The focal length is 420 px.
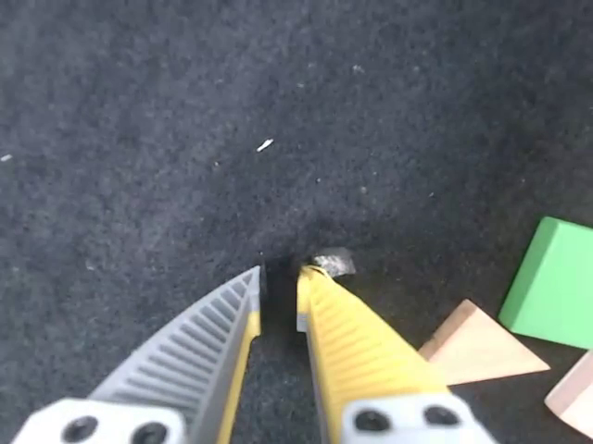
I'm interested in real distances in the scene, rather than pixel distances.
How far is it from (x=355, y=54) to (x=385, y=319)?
7.8 cm

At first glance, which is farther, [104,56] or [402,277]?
[402,277]

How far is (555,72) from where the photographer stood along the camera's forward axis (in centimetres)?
11.4

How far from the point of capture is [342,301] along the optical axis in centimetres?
10.6

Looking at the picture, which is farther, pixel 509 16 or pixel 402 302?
pixel 402 302

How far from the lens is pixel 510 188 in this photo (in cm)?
12.2

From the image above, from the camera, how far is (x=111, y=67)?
108 millimetres

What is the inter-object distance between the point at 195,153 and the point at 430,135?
65 mm

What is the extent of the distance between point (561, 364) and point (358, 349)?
9.1 cm

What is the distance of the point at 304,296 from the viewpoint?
0.112 m

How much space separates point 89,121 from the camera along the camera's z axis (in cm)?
11.2

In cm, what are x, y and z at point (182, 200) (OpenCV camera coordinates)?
(-2.9, -0.5, 11.8)

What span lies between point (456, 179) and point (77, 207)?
0.107 metres

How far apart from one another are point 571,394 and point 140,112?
15.8 cm

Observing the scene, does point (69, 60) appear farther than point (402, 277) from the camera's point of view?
No

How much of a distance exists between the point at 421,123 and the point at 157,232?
7.9 centimetres

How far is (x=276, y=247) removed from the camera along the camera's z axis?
12.3 cm

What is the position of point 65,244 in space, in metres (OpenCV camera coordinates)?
(-0.063, 0.008, 0.120)

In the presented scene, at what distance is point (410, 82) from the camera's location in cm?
11.3

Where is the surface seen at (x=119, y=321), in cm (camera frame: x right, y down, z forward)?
(-4.9, 3.1, 12.6)

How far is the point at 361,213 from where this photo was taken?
0.122 m
